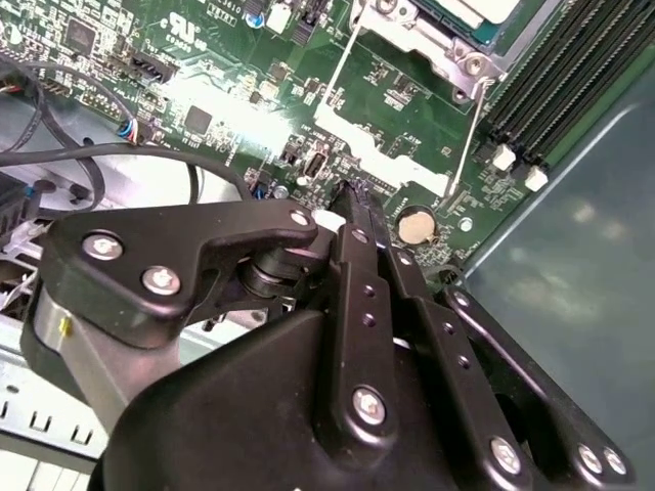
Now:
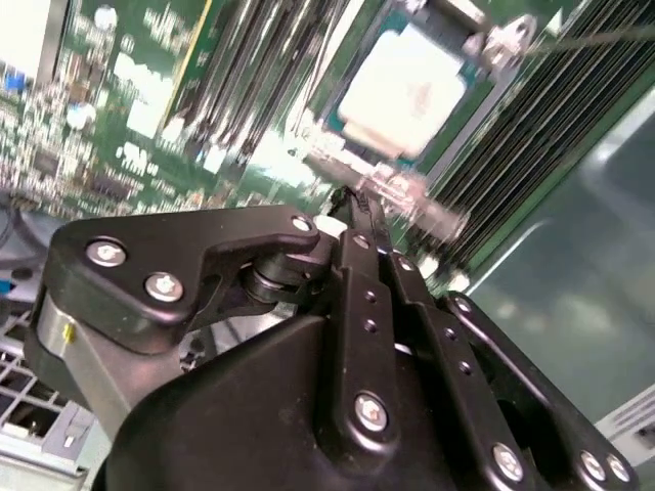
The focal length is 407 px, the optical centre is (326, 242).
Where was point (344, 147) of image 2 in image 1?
[417, 15]
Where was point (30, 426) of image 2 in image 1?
hidden
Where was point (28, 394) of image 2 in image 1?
hidden
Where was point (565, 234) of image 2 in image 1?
out of view
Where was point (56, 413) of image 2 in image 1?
hidden
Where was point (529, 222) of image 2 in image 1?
[618, 107]
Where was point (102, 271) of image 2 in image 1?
on the gripper
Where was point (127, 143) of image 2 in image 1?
[172, 14]
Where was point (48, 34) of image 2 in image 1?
out of view
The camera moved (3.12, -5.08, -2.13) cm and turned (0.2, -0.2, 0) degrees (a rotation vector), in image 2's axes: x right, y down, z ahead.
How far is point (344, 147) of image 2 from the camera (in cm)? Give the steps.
In image 1: (417, 15)
Lens distortion: small
Without the rotation = (417, 15) rotated by (-0.2, 0.2, 0) degrees = (418, 17)
Disparity in y = 17 - 147 = -130 px
Pixels from centre = 17 - 242 = -225 px
Depth = (focal length · move down - pixels from centre · move ahead) / disparity = (407 · (-5.08) - (-225) · (-2.13)) / (-130) = (-2067.56 - 479.25) / (-130) = -2546.81 / (-130) = 19.6 cm
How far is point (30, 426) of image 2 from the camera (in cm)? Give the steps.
In image 1: hidden, so can't triangulate
Depth by eye ≈ 19.5 cm
